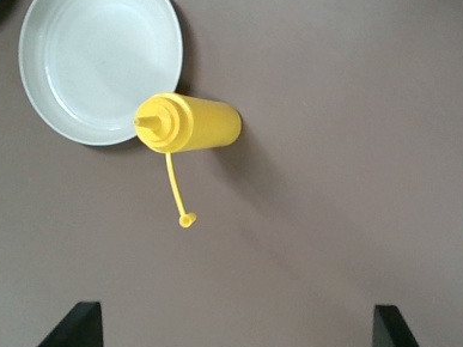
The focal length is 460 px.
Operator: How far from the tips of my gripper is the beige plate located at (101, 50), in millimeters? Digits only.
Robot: 431
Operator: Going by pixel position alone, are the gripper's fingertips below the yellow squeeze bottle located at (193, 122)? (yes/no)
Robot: yes
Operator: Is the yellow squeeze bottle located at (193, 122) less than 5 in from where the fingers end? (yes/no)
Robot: no
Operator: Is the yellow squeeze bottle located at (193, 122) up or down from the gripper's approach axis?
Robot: up
